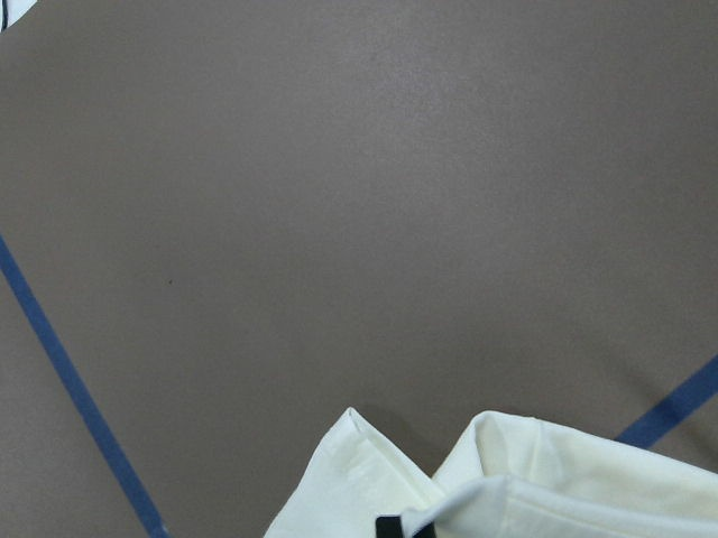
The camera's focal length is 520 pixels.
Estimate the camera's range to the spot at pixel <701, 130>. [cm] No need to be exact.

about 21 cm

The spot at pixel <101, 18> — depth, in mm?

about 314 mm

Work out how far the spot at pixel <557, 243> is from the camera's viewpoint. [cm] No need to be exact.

about 22 cm

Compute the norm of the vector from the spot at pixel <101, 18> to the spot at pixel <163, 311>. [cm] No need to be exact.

about 19 cm

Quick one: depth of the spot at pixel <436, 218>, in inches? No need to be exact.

about 9 in

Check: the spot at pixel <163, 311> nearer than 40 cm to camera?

yes

